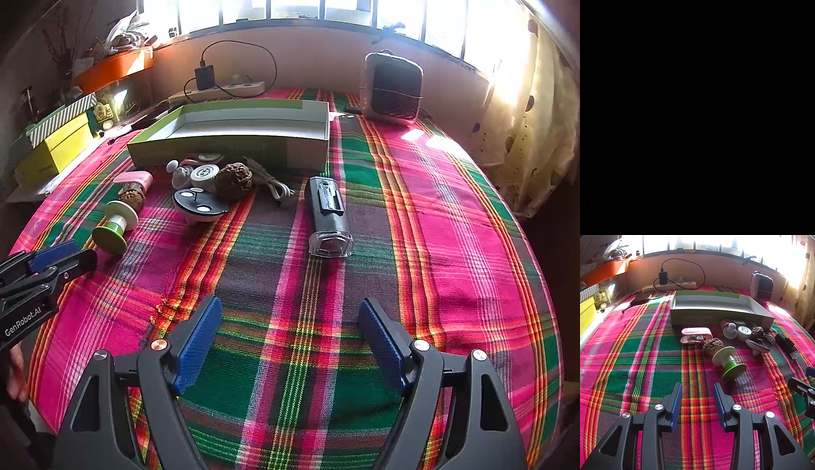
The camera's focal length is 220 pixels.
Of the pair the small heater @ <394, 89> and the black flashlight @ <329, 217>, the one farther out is the small heater.
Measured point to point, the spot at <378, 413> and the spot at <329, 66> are twenty-six inches apart.
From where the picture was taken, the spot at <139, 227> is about six inches away.
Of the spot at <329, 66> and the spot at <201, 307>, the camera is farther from the spot at <329, 66>.
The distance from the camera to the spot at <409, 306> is five inches.
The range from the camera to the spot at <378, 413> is three inches.
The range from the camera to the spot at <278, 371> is four inches.
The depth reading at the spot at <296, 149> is eight inches.
